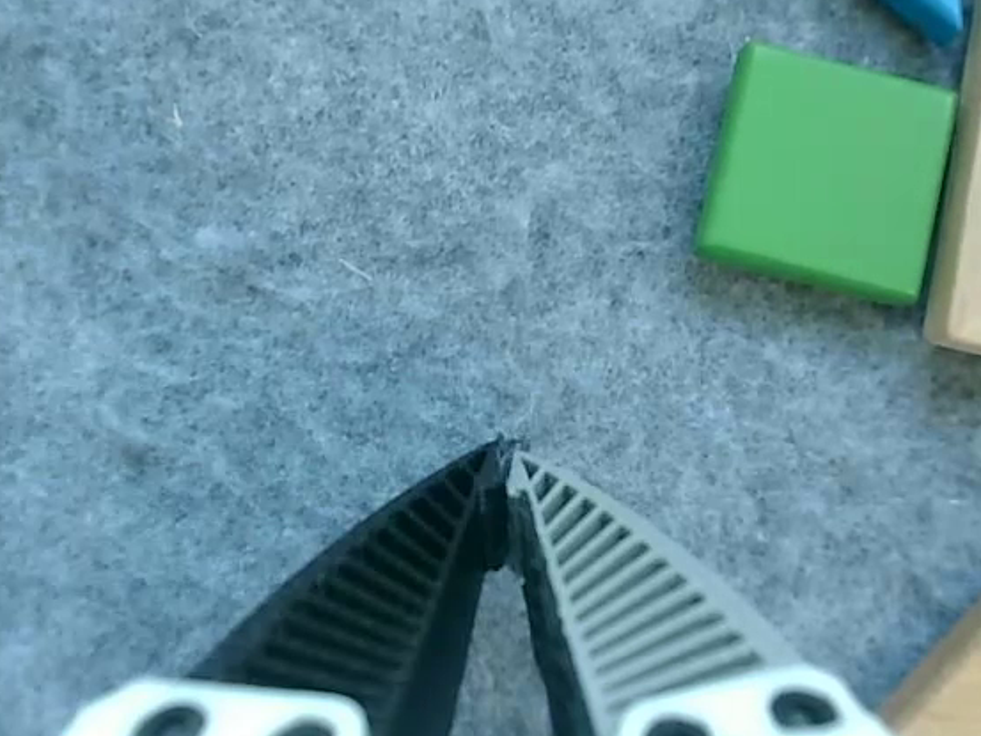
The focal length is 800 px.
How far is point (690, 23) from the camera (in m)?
0.138
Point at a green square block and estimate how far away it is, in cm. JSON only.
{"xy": [831, 158], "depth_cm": 12.6}
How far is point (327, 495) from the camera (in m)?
0.132
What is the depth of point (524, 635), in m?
0.128
